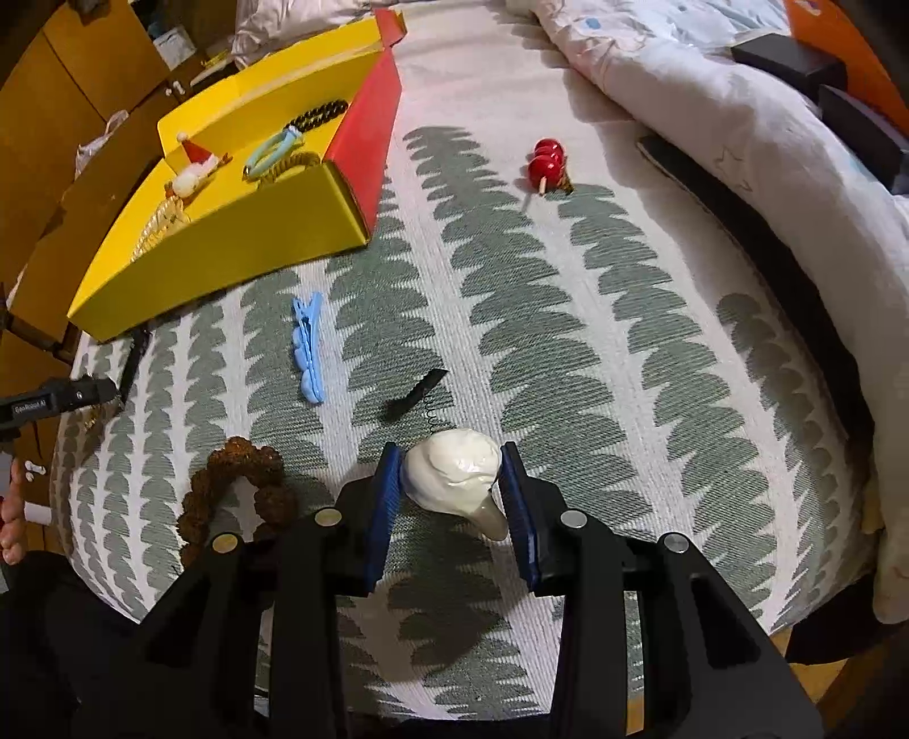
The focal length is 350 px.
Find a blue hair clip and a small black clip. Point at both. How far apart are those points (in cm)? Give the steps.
Blue hair clip: pixel (307, 347), depth ≈ 16.0 cm
Small black clip: pixel (412, 395), depth ≈ 15.2 cm
Gap in the image plane ≈ 5.7 cm
Depth gap = 16.0 − 15.2 = 0.8 cm
Straight-line distance = √(gap in the image plane² + depth gap²) = √(5.7² + 0.8²) = 5.8 cm
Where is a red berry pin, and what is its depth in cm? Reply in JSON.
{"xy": [549, 162], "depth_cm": 16.8}
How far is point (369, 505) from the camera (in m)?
0.086
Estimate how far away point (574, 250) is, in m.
0.165
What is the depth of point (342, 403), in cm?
15.9
